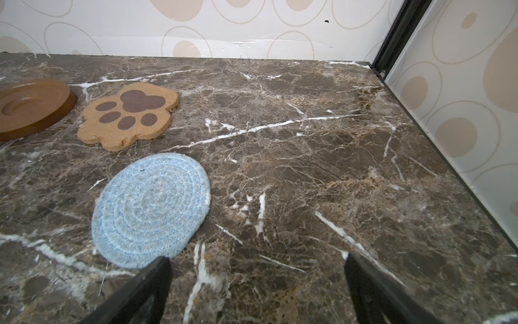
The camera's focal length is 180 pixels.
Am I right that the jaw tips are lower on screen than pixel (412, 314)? no
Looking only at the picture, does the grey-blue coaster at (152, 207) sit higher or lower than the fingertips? higher
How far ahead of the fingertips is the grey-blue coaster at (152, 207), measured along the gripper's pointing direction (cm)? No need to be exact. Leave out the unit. 7
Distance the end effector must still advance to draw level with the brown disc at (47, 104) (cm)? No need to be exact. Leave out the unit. 19
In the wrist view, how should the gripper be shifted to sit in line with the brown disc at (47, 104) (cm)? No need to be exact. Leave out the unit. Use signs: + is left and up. [+28, +4]
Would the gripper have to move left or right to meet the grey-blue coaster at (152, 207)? left
